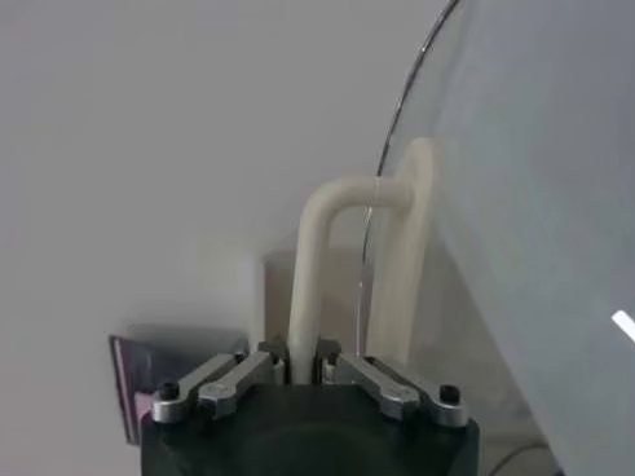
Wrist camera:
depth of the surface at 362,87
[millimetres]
About 516mm.
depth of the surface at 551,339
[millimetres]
About 338mm.
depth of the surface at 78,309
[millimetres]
About 708mm.
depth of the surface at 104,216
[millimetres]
About 597mm.
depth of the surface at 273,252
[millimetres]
About 660mm.
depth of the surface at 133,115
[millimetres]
About 514mm.
